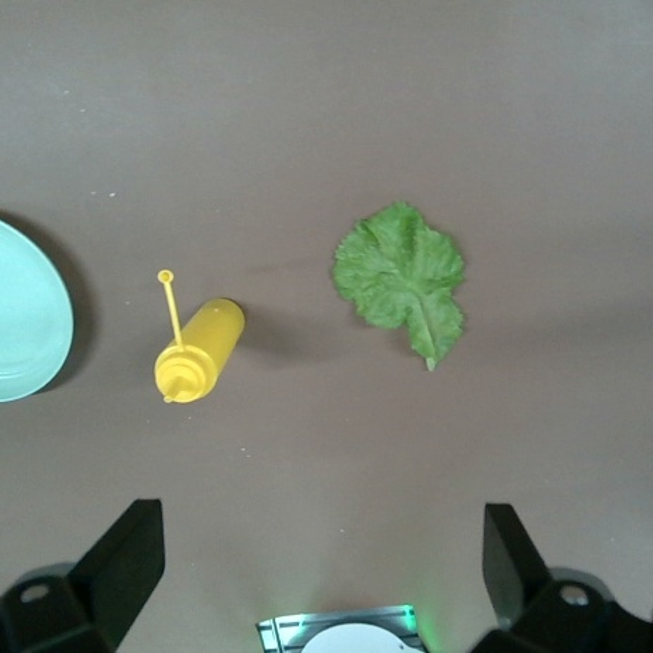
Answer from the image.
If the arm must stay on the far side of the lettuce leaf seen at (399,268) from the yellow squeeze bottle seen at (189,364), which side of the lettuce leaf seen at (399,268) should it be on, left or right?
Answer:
right
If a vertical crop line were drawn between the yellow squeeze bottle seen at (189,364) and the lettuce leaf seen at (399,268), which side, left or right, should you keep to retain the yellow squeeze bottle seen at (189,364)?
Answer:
left
